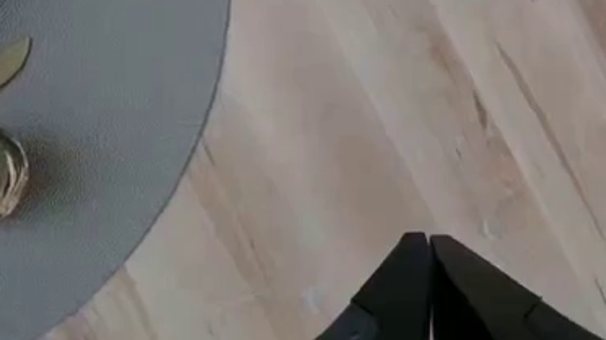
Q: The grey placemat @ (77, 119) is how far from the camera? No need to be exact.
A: 0.25 m
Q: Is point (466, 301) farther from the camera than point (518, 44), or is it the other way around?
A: point (518, 44)
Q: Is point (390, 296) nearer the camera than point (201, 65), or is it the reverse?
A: point (390, 296)
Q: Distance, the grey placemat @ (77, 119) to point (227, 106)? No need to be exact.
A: 0.07 m
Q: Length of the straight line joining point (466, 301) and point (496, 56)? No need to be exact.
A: 0.18 m
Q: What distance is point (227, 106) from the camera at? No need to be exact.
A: 0.24 m
